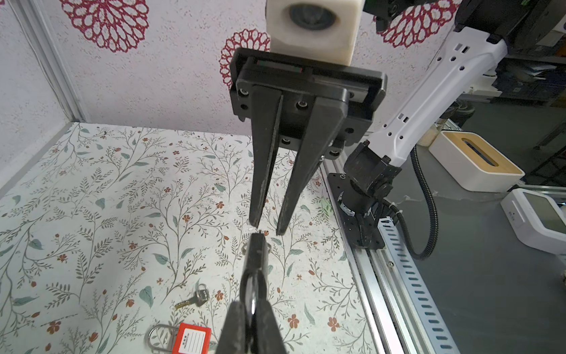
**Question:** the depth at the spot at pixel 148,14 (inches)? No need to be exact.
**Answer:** Somewhere near 20 inches.

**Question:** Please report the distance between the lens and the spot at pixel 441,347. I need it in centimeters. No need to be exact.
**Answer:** I'd estimate 38 centimeters.

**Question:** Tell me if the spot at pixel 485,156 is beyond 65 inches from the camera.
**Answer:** no

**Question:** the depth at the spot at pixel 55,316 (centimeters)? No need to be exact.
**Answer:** Estimated at 28 centimeters.

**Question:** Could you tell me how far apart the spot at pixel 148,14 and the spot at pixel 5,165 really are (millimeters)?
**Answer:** Best guess: 470 millimeters.

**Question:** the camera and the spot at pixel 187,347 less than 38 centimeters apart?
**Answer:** yes

